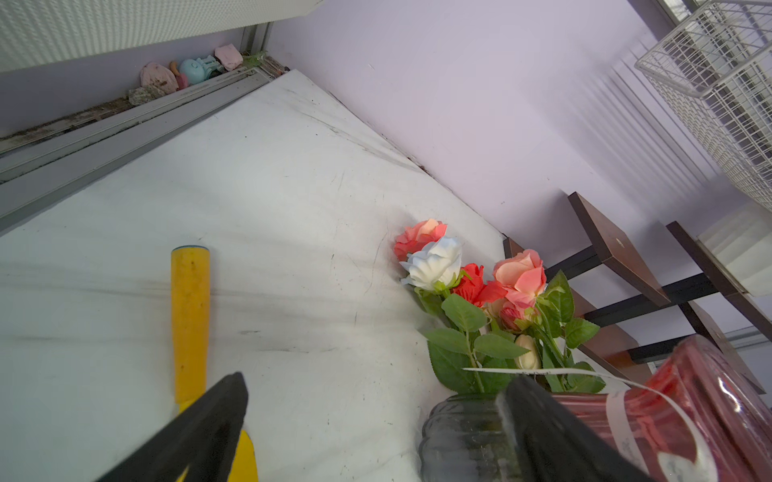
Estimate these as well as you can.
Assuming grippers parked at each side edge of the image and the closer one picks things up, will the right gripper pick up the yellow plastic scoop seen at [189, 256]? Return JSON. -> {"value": "no"}
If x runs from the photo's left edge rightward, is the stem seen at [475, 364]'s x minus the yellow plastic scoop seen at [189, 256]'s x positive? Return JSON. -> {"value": "yes"}
